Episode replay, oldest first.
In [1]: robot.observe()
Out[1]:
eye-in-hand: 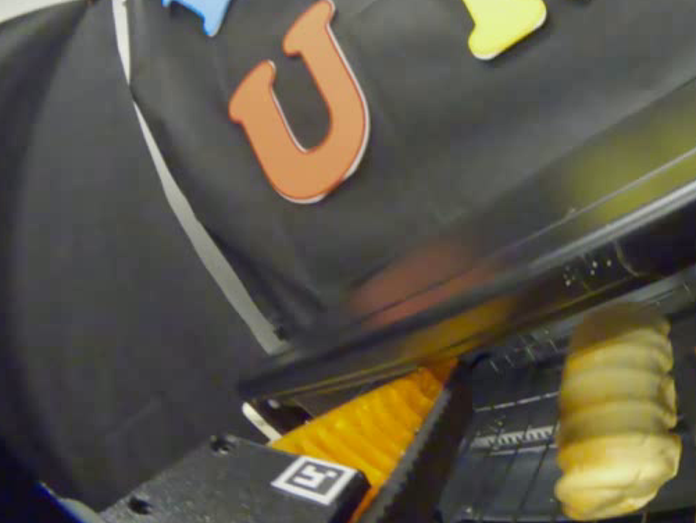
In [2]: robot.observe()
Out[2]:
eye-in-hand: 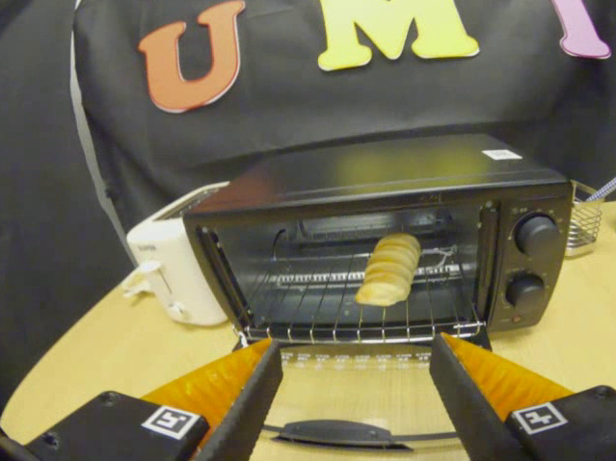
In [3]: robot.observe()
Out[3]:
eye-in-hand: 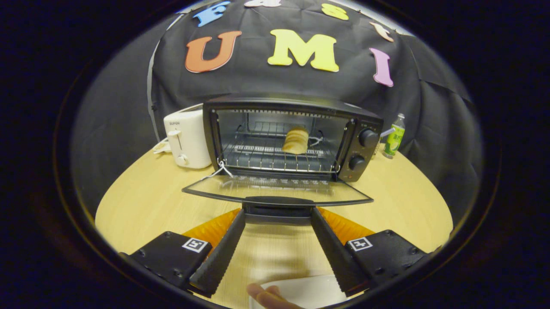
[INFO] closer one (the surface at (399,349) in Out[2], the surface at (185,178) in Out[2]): the surface at (399,349) in Out[2]
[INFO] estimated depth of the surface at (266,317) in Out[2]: 333 millimetres
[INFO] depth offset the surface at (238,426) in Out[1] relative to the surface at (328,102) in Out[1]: 158 millimetres
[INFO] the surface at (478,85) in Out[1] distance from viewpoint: 489 millimetres
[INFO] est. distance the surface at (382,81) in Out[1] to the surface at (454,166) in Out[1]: 179 millimetres
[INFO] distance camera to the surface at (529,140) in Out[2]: 509 millimetres
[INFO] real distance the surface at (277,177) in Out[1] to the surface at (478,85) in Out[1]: 403 millimetres
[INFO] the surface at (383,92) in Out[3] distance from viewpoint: 521 millimetres
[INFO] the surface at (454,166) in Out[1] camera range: 537 millimetres
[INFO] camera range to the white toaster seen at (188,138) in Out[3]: 266 millimetres
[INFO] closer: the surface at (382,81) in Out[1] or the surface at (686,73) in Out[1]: the surface at (686,73) in Out[1]
